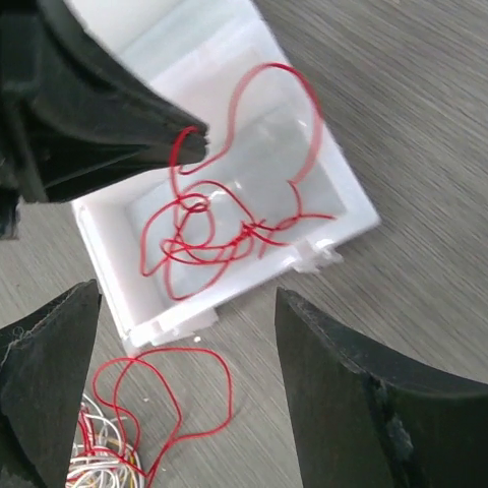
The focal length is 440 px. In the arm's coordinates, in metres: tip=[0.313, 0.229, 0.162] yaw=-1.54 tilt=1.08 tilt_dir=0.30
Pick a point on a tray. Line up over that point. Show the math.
Tray: at (362, 210)
Going straight down, the gripper lands at: (292, 300)
Error right in the picture ≈ 0.052 m
Error up in the picture ≈ 0.037 m
Picture right, in the arm's axes = (cos(yaw), sin(yaw)) = (cos(-1.54), sin(-1.54)) = (0.031, -1.000)
Picture up, in the arm's axes = (-sin(yaw), cos(yaw)) = (1.000, 0.031)
Move = error right × picture right + error up × picture up = 0.052 × (0.031, -1.000) + 0.037 × (1.000, 0.031) = (0.039, -0.051) m
Goal = tip + move = (0.313, 0.229) + (0.039, -0.051) = (0.352, 0.178) m
Distance to move = √(0.039² + (-0.051)²) = 0.064 m
Lined up already (within 0.02 m)? 0.064 ≥ 0.02, so no
